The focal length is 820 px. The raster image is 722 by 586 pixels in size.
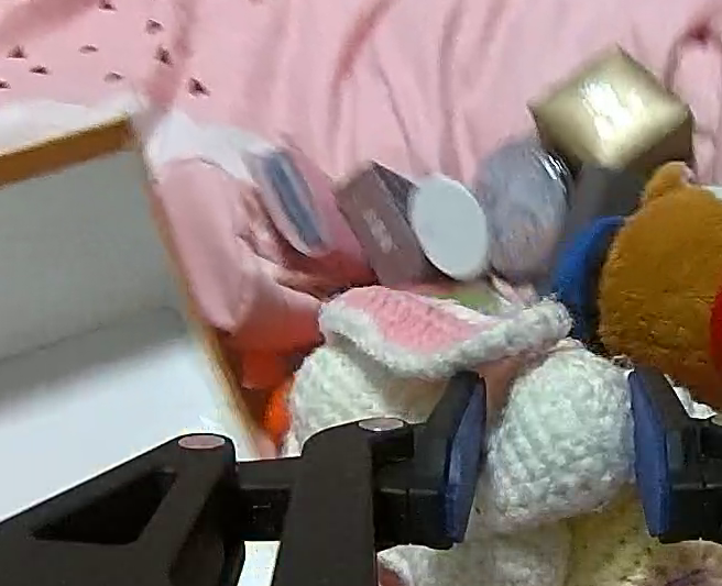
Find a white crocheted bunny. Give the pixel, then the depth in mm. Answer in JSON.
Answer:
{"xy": [557, 428], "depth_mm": 143}

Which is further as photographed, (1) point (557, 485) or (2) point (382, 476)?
(1) point (557, 485)

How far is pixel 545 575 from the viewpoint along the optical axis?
0.484 feet

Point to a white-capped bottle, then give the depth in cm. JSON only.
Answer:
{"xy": [447, 224], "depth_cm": 33.6}

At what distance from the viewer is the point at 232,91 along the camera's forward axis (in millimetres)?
501

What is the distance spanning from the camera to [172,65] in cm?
51.7

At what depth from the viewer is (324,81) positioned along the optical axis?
0.495 metres

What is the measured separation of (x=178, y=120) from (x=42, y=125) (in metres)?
0.085

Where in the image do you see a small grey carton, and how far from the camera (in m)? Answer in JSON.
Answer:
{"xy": [381, 213], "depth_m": 0.362}

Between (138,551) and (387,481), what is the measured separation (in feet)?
0.143

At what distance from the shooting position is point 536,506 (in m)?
0.141

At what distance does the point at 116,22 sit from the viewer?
1.867ft

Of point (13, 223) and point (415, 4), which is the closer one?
point (13, 223)

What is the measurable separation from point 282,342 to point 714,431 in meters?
0.253

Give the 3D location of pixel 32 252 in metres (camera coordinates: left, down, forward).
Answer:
(0.152, -0.014, 0.356)

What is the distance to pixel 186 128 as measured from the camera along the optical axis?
0.483 meters

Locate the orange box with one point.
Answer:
(150, 230)

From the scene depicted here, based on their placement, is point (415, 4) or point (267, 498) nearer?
point (267, 498)

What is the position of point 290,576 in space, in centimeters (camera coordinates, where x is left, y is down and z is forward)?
(0.8, 2.7, 7.5)

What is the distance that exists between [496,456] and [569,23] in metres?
0.377

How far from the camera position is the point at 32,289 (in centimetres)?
37.1

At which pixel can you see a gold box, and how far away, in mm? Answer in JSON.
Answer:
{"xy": [609, 120], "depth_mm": 375}
